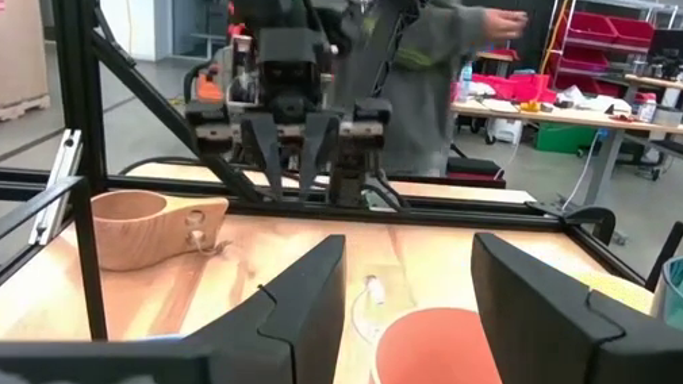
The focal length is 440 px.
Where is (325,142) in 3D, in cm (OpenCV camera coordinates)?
(-1.4, -4.4, 38.7)

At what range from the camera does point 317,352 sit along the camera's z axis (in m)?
0.074

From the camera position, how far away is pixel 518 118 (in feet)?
7.085

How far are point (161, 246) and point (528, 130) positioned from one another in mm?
4311

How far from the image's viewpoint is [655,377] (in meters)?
0.046

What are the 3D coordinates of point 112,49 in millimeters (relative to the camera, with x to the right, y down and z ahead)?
(-281, -176, 547)

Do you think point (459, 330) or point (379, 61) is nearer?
point (459, 330)

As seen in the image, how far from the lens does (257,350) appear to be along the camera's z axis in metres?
0.053

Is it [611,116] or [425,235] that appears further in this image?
[611,116]

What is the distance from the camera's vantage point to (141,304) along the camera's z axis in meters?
0.438

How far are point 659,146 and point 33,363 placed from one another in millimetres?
4266

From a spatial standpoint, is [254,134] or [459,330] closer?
[459,330]

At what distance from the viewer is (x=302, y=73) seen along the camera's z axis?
378 millimetres

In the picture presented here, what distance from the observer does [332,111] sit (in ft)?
1.291

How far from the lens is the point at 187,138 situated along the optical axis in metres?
0.592

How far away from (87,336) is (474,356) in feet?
1.137

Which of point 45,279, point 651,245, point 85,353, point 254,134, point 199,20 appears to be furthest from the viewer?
point 199,20

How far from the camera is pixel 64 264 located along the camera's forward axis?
487 mm

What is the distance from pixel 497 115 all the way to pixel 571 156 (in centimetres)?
238.3

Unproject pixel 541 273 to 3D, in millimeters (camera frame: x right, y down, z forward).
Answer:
(37, 15, 79)

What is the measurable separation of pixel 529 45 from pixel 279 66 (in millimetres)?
4139

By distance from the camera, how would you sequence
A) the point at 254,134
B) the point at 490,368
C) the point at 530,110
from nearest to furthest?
1. the point at 490,368
2. the point at 254,134
3. the point at 530,110

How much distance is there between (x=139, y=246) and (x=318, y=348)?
45.1 centimetres
